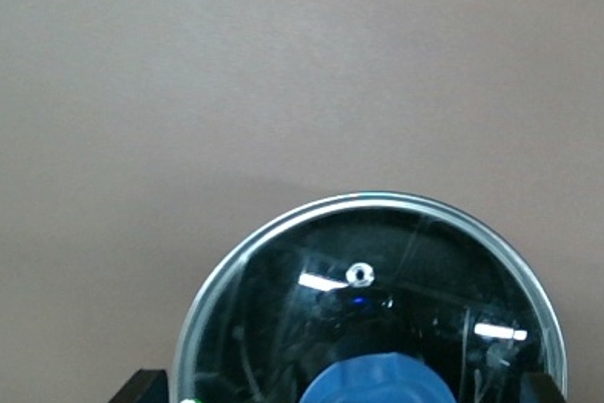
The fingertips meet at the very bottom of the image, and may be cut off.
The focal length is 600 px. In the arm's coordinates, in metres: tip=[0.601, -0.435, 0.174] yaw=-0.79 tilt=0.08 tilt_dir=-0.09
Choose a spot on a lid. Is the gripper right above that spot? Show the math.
Lid: at (374, 386)
Spot straight below the gripper: (347, 286)
Error right in the picture ≈ 0.009 m
Error up in the picture ≈ -0.023 m
Picture right, in the arm's axes = (cos(yaw), sin(yaw)) = (cos(-0.79), sin(-0.79)) = (0.704, -0.710)
Picture up, in the arm's axes = (-sin(yaw), cos(yaw)) = (0.710, 0.704)
Move = error right * picture right + error up * picture up = 0.009 * (0.704, -0.710) + (-0.023) * (0.710, 0.704) = (-0.010, -0.023) m
Goal = tip + move = (0.601, -0.435) + (-0.010, -0.023) = (0.591, -0.458) m
Length of the move = sqrt((-0.010)^2 + (-0.023)^2) = 0.025 m
Lined up (within 0.02 m)? 0.025 >= 0.02, so no
